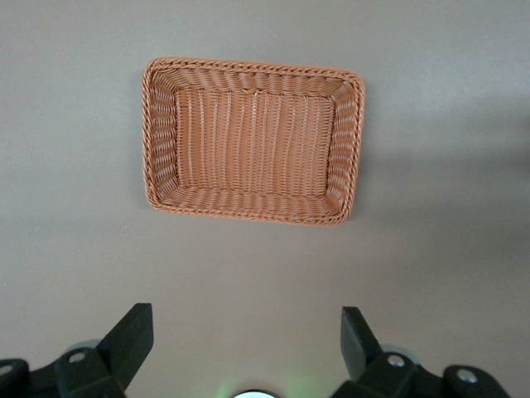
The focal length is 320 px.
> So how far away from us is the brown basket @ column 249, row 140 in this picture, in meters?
0.566 meters, roughly.
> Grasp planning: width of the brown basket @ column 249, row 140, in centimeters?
24.1 centimeters, roughly.
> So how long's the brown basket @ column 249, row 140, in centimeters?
I'd guess 34.5 centimeters.
